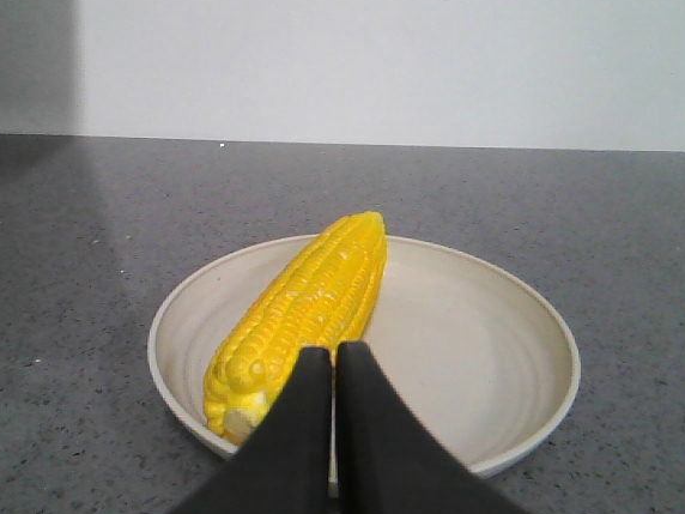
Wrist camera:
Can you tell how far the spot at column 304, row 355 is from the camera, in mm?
107 mm
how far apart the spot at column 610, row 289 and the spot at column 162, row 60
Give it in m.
0.48 m
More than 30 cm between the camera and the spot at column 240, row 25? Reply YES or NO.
YES
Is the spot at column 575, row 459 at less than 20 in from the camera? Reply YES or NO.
YES
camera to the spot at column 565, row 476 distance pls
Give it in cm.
23 cm
